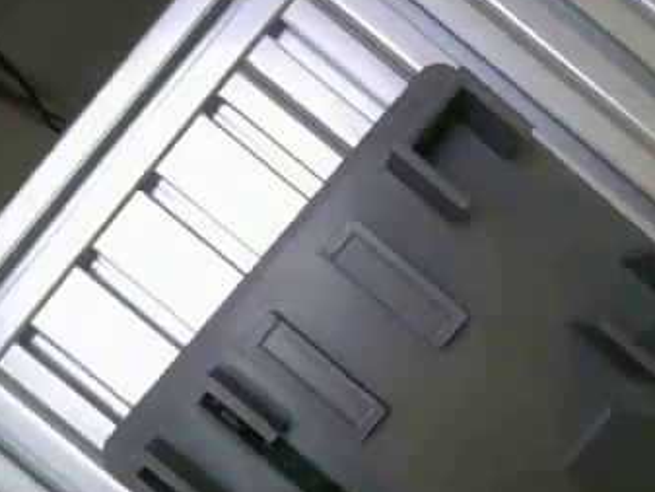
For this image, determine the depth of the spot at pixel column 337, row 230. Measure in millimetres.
Roughly 300 millimetres.
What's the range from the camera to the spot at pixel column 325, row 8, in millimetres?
Roughly 319 millimetres.
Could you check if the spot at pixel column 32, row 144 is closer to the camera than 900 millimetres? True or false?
False.
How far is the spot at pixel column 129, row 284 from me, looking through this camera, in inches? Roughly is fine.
Roughly 12 inches.
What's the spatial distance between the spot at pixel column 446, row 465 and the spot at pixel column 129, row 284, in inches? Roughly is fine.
Roughly 6 inches.
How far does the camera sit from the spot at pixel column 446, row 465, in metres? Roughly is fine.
Roughly 0.29 metres.
